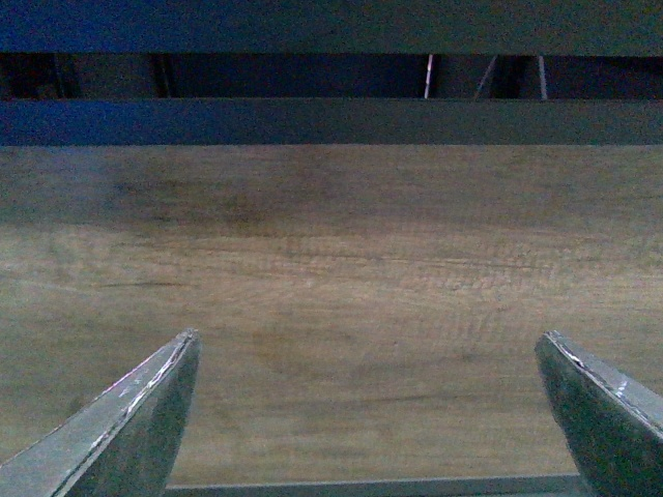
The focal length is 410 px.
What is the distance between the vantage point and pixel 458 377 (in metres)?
0.360

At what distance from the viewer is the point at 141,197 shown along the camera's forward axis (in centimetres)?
27.8

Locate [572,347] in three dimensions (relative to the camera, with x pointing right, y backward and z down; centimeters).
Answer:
(5.3, -9.0, 2.1)

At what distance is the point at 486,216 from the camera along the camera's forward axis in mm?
289

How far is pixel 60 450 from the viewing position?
6.2 cm

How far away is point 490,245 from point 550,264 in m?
0.051

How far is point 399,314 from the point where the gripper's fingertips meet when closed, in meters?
0.233

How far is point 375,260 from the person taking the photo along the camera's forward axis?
30.4cm

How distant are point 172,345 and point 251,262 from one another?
0.703 ft

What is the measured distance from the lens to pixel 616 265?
30.7cm

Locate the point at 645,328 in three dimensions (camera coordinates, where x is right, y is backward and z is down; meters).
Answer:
(0.255, -0.332, 0.061)

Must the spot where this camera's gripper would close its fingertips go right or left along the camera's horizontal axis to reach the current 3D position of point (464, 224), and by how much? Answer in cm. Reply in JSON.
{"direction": "right", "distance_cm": 8.6}

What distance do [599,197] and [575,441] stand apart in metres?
0.249

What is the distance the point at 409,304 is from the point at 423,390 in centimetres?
9.6

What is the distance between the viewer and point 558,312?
1.070 feet

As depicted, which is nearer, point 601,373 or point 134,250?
point 601,373

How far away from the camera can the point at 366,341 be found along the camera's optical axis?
34.1cm

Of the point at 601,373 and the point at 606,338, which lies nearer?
the point at 601,373

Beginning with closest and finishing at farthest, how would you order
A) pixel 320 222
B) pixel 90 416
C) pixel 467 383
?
pixel 90 416 → pixel 320 222 → pixel 467 383

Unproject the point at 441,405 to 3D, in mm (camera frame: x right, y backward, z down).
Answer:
(101, -375, 139)

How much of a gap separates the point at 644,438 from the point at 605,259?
0.280 m

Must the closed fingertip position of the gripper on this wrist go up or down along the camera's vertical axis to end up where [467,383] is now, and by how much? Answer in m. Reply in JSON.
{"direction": "down", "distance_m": 0.092}

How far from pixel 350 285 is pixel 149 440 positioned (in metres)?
0.241

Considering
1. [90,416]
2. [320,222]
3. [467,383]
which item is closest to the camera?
[90,416]

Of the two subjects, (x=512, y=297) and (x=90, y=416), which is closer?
(x=90, y=416)

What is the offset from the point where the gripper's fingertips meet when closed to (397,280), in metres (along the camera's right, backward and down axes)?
(0.042, -0.212, -0.002)

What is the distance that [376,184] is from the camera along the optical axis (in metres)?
0.278
